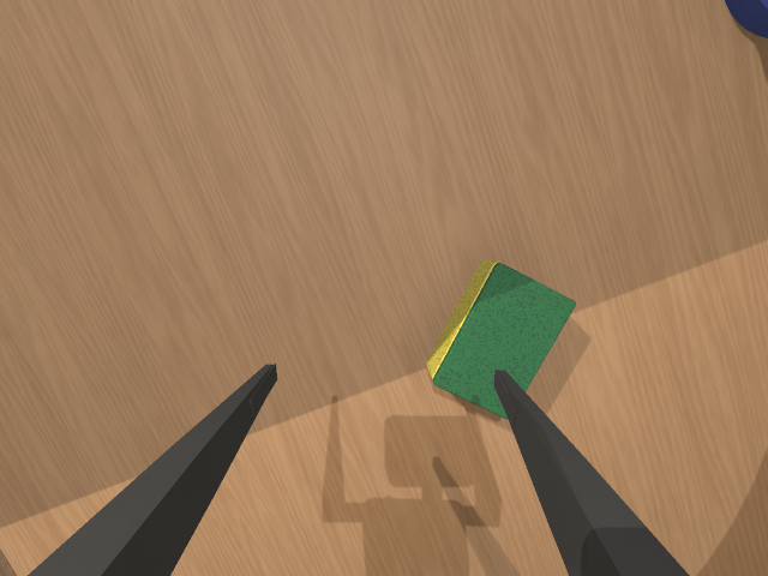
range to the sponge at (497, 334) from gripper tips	10.8 cm
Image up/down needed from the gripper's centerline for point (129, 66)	up
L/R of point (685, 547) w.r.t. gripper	right
